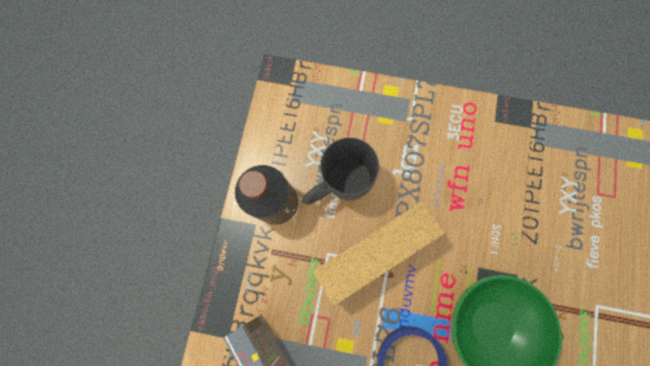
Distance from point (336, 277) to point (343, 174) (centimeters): 16
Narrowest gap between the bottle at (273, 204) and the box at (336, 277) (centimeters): 8
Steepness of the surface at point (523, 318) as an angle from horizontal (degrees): 32
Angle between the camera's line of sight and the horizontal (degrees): 78
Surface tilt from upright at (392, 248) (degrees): 90
